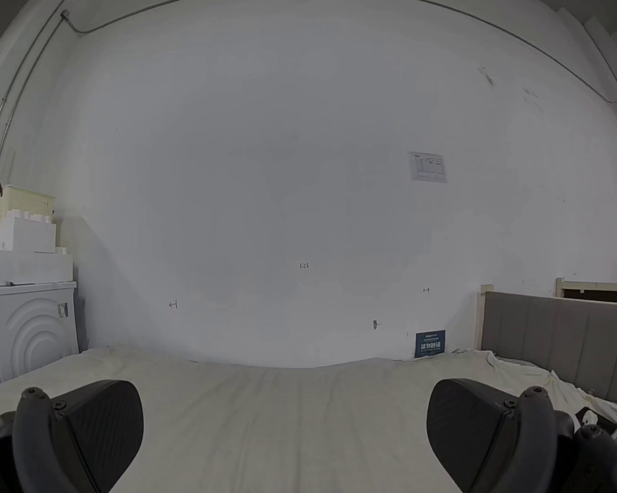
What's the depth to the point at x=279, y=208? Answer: around 4.0 ft
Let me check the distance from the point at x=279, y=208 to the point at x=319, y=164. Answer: around 1.0 ft
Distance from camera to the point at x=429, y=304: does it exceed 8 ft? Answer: no
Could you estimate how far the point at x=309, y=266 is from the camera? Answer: around 3.9 ft
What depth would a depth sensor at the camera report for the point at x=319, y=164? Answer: around 4.1 ft
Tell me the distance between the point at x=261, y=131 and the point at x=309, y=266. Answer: around 2.4 ft
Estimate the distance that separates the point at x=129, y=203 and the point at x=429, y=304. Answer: around 5.5 ft
